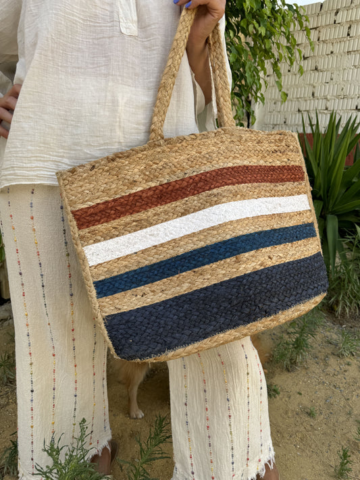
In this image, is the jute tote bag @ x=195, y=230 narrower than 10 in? No
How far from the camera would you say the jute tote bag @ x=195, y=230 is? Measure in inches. 37.3 in
